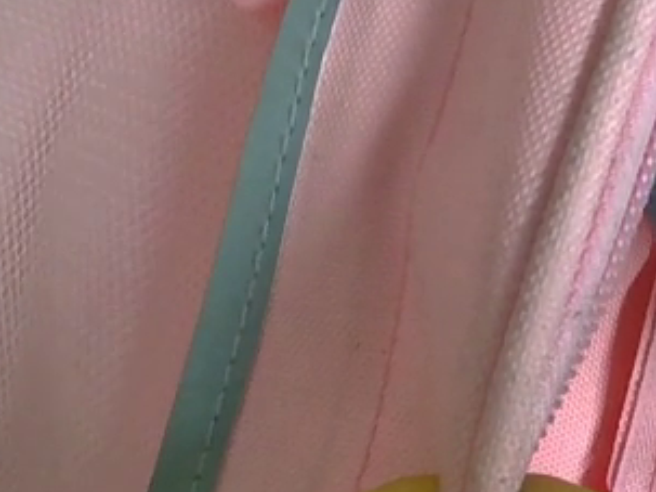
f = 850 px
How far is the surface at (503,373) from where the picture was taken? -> 0.082 meters
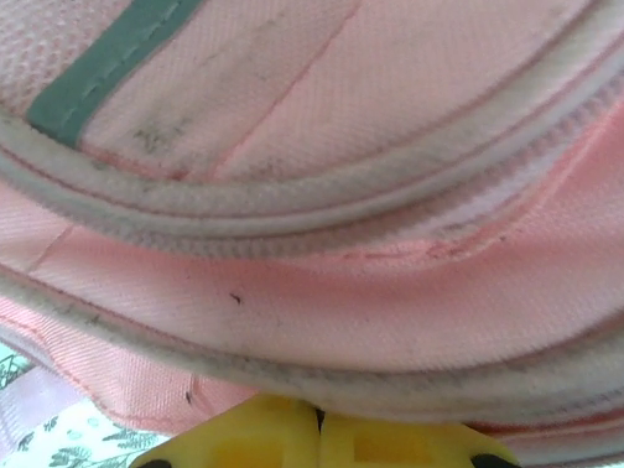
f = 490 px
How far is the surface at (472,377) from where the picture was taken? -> 0.068 meters
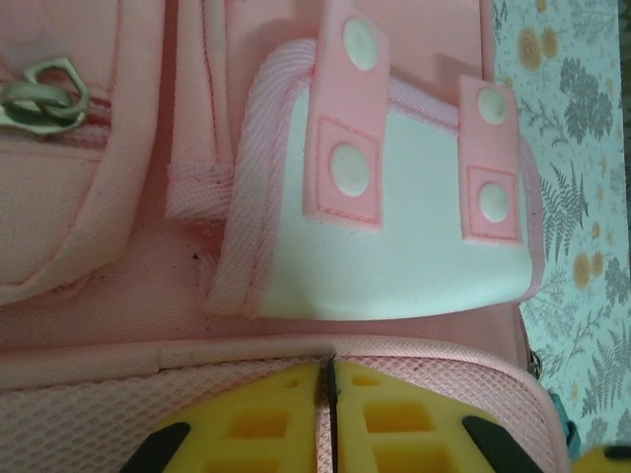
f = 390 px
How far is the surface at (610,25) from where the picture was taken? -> 0.451 meters
